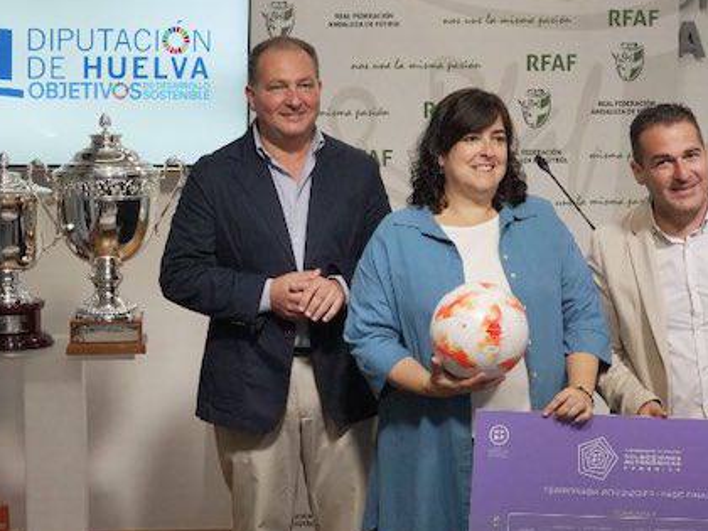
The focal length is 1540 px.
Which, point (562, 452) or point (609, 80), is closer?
point (562, 452)

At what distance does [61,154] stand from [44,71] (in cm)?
26

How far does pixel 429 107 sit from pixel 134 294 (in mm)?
1120

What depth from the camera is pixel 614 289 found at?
2908mm

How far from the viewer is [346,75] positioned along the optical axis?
16.1 ft

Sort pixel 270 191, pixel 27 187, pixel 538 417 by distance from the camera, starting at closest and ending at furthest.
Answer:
pixel 538 417 < pixel 270 191 < pixel 27 187

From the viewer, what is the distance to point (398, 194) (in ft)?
16.2

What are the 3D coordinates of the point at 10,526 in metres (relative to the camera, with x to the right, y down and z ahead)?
(-1.11, 0.84, 5.01)

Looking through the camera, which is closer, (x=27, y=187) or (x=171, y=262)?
(x=171, y=262)

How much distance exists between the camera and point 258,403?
10.4ft

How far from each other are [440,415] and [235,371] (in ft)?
1.84

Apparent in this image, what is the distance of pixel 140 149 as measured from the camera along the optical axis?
4.81 metres

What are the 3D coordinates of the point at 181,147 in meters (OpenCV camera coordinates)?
(-0.54, -0.37, 4.82)

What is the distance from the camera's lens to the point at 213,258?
3255mm

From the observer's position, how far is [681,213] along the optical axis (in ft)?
9.34

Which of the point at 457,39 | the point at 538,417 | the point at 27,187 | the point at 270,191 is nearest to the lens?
the point at 538,417

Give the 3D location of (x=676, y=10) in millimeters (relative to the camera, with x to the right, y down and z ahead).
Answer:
(1043, -823, 4977)

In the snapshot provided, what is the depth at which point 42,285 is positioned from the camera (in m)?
4.91

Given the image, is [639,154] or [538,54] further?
[538,54]

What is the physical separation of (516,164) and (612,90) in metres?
2.21

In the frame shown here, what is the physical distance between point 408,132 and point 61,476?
5.76ft

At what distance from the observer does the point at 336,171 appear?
10.7 feet

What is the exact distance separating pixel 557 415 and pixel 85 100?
2.63 meters
